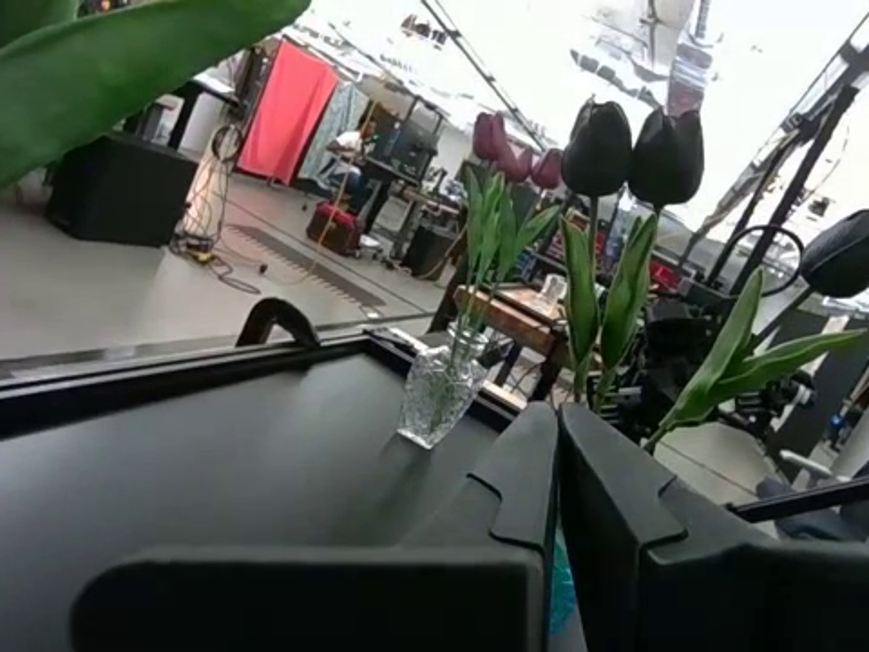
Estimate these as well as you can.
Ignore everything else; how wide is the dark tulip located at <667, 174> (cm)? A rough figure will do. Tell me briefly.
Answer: Roughly 3 centimetres.
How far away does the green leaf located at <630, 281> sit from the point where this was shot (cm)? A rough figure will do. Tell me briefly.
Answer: 31 centimetres, roughly.
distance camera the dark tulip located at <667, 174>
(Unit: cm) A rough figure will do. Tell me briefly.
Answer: About 28 centimetres from the camera.
